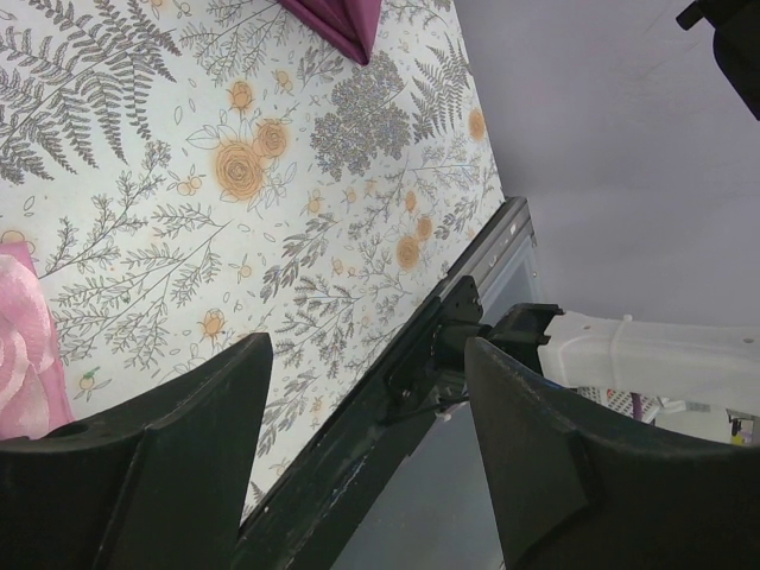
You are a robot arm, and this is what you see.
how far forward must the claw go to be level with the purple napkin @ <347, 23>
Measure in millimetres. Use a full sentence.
In the pointing direction, the distance still to close between the jaws and the purple napkin @ <347, 23> is 351 mm.
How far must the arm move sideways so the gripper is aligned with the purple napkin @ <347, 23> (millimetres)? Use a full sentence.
Laterally, the purple napkin @ <347, 23> lies away from the gripper tips by 21 mm left.
